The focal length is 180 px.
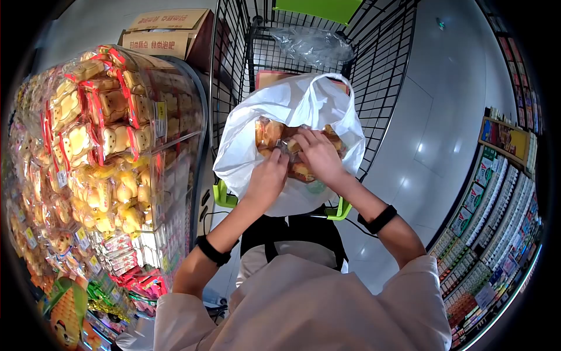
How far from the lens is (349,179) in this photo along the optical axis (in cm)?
32.0

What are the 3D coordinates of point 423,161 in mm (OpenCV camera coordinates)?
(1450, -143, 1321)

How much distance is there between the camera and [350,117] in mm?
317

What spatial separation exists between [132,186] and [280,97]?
0.387 meters

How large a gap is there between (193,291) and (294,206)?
0.281 meters

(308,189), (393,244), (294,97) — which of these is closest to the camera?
(393,244)

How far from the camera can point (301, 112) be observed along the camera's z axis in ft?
1.111

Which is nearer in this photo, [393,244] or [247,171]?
[393,244]

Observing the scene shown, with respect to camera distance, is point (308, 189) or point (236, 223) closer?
point (236, 223)

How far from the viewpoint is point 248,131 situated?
433 mm

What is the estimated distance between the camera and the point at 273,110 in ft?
1.143

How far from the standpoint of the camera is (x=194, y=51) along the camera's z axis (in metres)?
0.533

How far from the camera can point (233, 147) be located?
408mm

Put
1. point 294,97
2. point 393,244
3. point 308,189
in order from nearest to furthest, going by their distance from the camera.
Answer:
point 393,244, point 294,97, point 308,189

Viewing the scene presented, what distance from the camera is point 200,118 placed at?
558 millimetres

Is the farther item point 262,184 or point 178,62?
point 178,62

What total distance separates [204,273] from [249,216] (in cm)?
13.8

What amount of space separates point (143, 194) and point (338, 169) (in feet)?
1.431

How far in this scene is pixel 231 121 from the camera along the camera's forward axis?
1.228ft

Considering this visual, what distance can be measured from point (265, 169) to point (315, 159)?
9.7cm

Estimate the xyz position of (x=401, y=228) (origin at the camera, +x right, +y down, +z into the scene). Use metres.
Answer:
(0.217, 0.089, 0.246)

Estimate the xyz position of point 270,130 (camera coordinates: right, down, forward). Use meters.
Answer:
(-0.014, -0.120, 0.455)

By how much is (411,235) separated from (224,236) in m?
0.332
